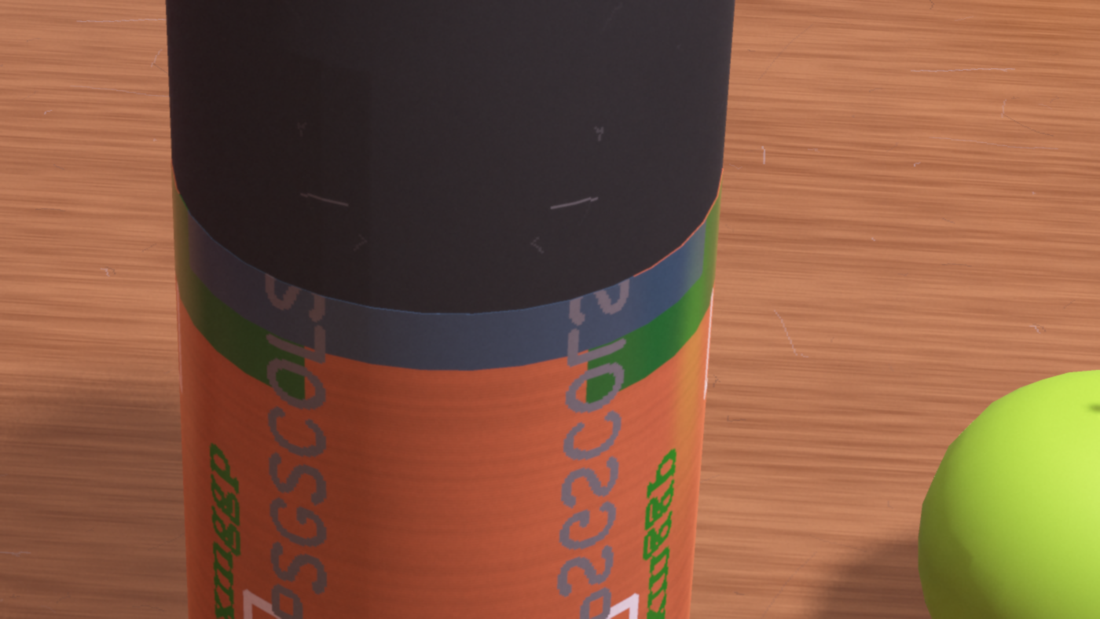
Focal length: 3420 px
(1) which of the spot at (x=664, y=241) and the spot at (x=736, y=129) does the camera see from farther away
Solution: the spot at (x=736, y=129)
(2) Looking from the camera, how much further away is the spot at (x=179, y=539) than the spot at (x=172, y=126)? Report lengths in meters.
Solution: 0.175 metres
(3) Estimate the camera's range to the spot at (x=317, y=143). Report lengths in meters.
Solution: 0.430 metres
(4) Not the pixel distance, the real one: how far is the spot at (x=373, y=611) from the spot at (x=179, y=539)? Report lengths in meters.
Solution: 0.170 metres
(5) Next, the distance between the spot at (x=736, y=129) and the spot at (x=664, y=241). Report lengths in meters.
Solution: 0.308 metres
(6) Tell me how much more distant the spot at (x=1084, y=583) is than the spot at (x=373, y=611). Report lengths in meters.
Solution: 0.093 metres
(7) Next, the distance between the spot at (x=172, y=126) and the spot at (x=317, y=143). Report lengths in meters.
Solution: 0.037 metres
